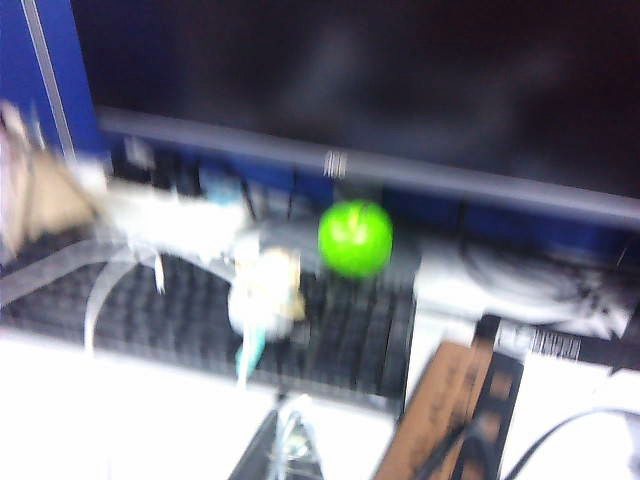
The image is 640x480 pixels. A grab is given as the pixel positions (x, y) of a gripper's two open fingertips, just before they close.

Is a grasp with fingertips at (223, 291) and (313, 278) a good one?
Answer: Yes

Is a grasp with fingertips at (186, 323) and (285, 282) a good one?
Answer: No

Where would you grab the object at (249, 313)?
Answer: [[214, 303], [317, 289]]

